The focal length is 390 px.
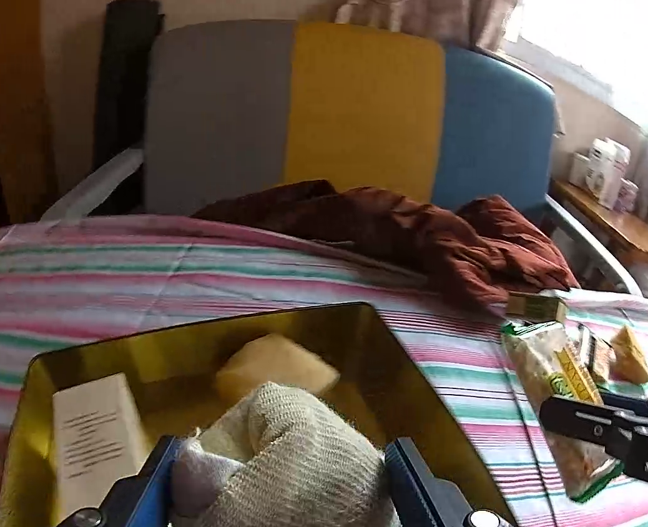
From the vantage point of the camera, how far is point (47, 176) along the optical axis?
3.651ft

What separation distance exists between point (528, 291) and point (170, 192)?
0.870 meters

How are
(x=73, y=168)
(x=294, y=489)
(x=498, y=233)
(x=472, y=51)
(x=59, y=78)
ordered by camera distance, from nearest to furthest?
(x=294, y=489) → (x=498, y=233) → (x=472, y=51) → (x=59, y=78) → (x=73, y=168)

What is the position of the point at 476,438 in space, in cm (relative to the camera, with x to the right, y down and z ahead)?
(12.7, 13.4, 26.8)

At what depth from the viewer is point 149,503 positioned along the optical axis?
0.226 feet

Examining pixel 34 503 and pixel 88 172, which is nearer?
pixel 34 503

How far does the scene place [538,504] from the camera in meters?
0.217

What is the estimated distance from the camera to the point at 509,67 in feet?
3.018

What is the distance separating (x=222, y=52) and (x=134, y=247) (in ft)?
2.193

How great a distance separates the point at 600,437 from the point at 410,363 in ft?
0.487

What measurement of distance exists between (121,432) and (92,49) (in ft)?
4.433

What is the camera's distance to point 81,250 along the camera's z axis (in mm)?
443

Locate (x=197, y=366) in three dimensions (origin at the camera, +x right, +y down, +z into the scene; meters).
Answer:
(-0.101, 0.081, 0.287)

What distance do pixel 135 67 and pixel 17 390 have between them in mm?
985

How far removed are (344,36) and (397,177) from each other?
0.398 meters

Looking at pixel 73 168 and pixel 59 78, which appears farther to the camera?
pixel 73 168

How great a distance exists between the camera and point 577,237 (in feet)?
2.832

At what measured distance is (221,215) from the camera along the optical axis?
70.9 cm

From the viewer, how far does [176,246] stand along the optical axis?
0.464m

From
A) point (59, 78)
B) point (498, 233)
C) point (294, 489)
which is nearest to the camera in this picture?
point (294, 489)

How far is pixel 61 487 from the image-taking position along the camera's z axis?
0.140m

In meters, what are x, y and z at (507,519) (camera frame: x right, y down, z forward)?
(0.108, 0.134, 0.161)

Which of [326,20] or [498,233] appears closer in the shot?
[498,233]
